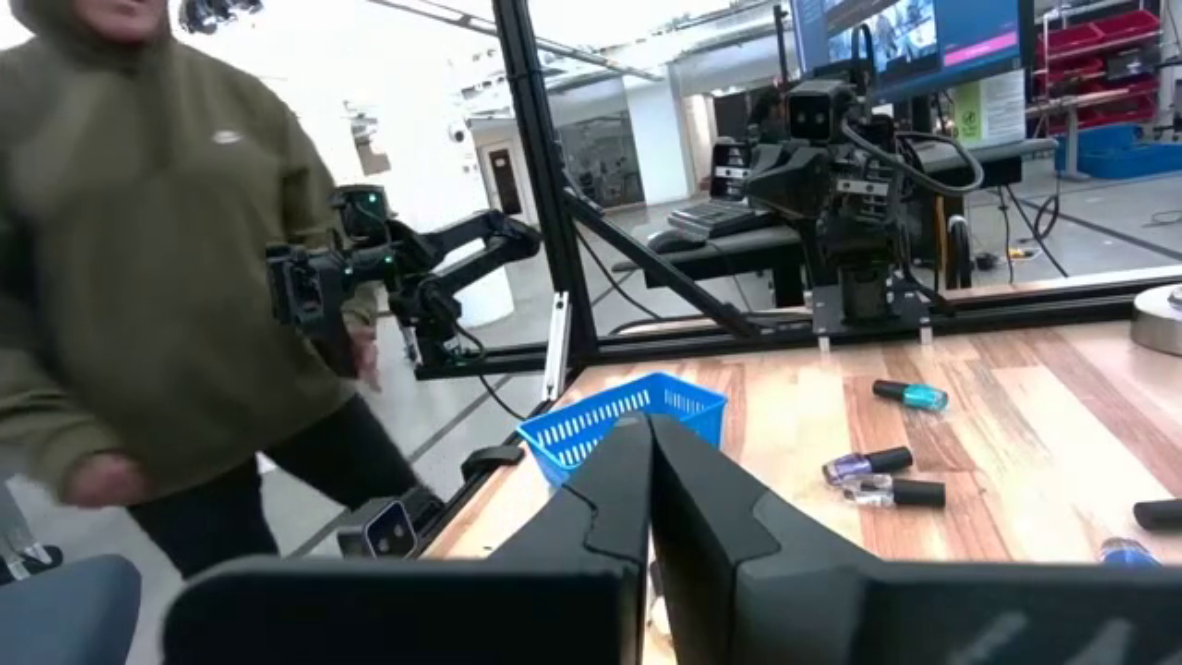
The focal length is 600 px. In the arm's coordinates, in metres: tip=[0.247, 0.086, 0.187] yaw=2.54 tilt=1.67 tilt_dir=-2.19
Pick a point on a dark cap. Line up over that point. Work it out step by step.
Dark cap: pixel (916, 492)
Going straight down, the gripper lands: below the image
Gap right in the image ~ 0.171 m
Gap up in the image ~ 0.257 m
Image right, in the arm's axes = (cos(yaw), sin(yaw)) = (cos(2.54), sin(2.54)) = (-0.824, 0.566)
Image up, in the arm's axes = (-sin(yaw), cos(yaw)) = (-0.566, -0.824)
Move = gap right * image right + gap up * image up = 0.171 * (-0.824, 0.566) + 0.257 * (-0.566, -0.824) = (-0.286, -0.115) m
Goal = tip + move = (0.247, 0.086) + (-0.286, -0.115) = (-0.039, -0.029) m
Distance to move = sqrt((-0.286)**2 + (-0.115)**2) = 0.308 m
Lined up before moving (within 0.02 m)? 0.308 >= 0.02, so no
